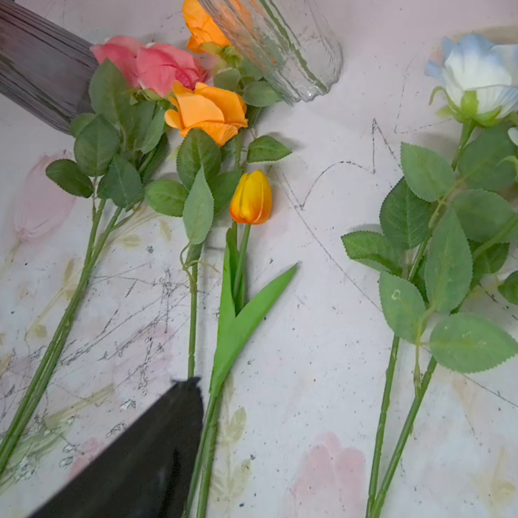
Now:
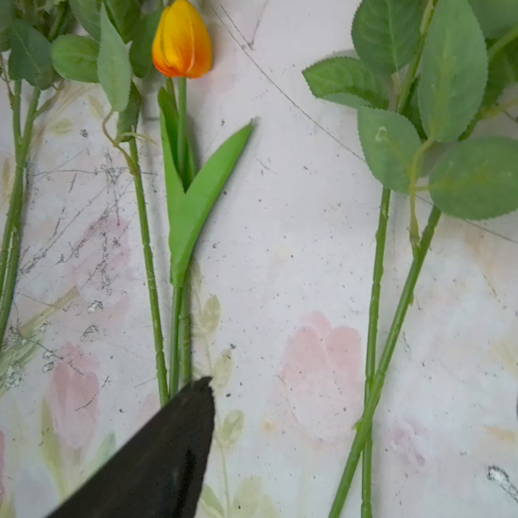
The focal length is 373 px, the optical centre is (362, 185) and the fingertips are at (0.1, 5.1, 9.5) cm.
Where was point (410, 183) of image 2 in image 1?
[416, 337]
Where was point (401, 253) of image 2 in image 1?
[403, 389]
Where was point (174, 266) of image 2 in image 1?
[214, 378]
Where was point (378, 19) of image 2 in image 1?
[399, 210]
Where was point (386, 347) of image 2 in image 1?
[388, 471]
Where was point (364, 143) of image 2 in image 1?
[382, 298]
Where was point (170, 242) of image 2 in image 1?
[215, 356]
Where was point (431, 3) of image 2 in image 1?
[437, 211]
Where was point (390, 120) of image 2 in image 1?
[403, 285]
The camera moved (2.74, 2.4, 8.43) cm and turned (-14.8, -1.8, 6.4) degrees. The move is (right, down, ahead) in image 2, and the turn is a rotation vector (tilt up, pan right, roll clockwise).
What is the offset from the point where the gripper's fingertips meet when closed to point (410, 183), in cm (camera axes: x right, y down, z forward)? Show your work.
Match in image 1: (416, 337)
Lens distortion: small, but non-square pixels can throw off triangulation
Depth: about 17.2 cm
Right of the camera = (x - centre x) * depth / focal length = (410 - 362) * 17.2 / 373 = 2.2 cm
Down from the camera = (y - centre y) * depth / focal length = (183 - 185) * 17.2 / 373 = -0.1 cm
From the fingertips = (right, down, depth) - fingertips = (2.2, -0.1, 17.2) - (0.1, 5.1, 9.5) = (2.1, -5.2, 7.7) cm
Between the fingers? no
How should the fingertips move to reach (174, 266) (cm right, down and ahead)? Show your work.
Match in image 1: (214, 378)
Lens distortion: small
With the camera's turn undone = (214, 378) rotated by (14.8, 1.8, -6.4) degrees = (256, 280)
Shift in x = 256 - 174 = 82 px
Pixels from centre = 256 - 362 = -106 px
Depth = (focal length * move right - pixels from centre * move ahead) / shift = (373 * 2.74 - (-106) * 8.43) / 82 = (1022.02 - (-893.58)) / 82 = 1915.6 / 82 = 23.4 cm
Right of the camera: about -11.8 cm
Down from the camera: about 4.8 cm
From the fingertips = (right, down, depth) - fingertips = (-11.8, 4.8, 23.4) - (0.1, 5.1, 9.5) = (-11.9, -0.3, 13.9) cm
Between the fingers? no
